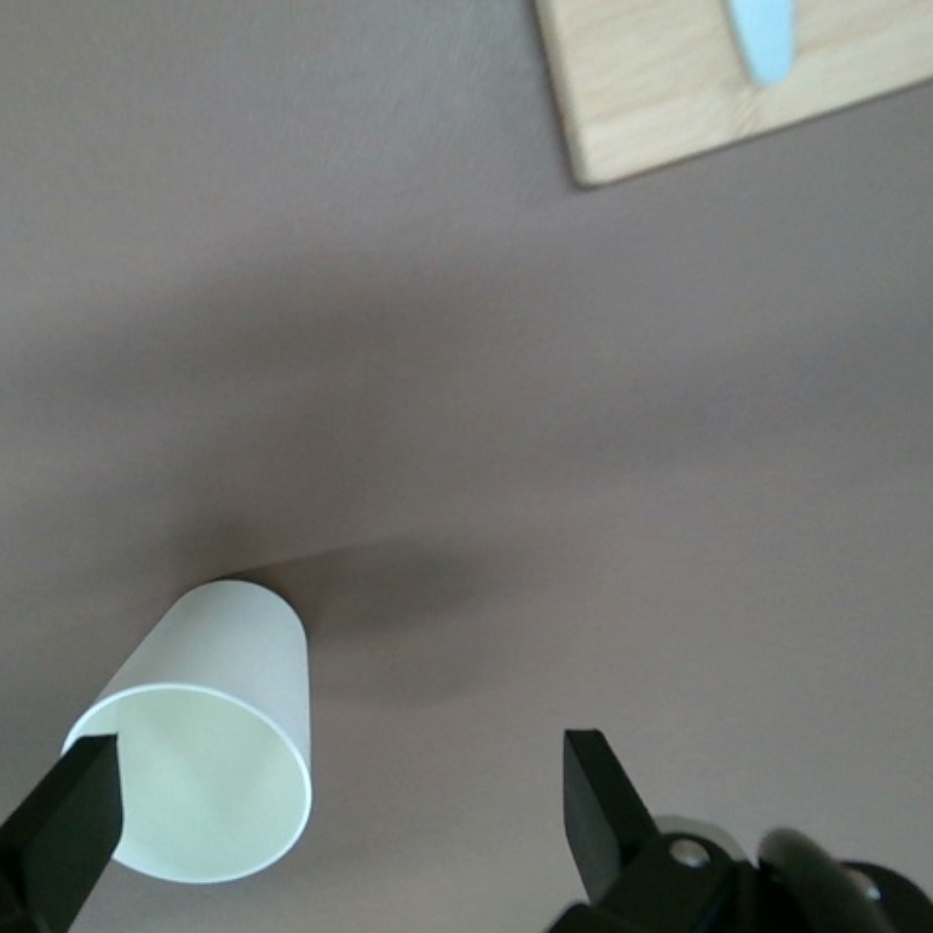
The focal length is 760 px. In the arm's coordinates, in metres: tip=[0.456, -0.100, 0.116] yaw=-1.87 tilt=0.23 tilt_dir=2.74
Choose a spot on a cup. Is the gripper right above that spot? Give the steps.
Cup: at (224, 821)
Going straight down, the gripper lands at: (366, 515)
Offset right in the picture ~ -0.045 m
Offset up in the picture ~ -0.079 m
Picture right, in the arm's axes = (cos(yaw), sin(yaw)) = (cos(-1.87), sin(-1.87)) = (-0.295, -0.956)
Picture up, in the arm's axes = (-sin(yaw), cos(yaw)) = (0.956, -0.295)
Move = offset right * picture right + offset up * picture up = -0.045 * (-0.295, -0.956) + (-0.079) * (0.956, -0.295) = (-0.062, 0.066) m
Target = tip + move = (0.456, -0.100) + (-0.062, 0.066) = (0.394, -0.034) m
Length of the move = sqrt((-0.062)**2 + 0.066**2) = 0.091 m
Lined up (within 0.02 m)? 0.091 >= 0.02, so no
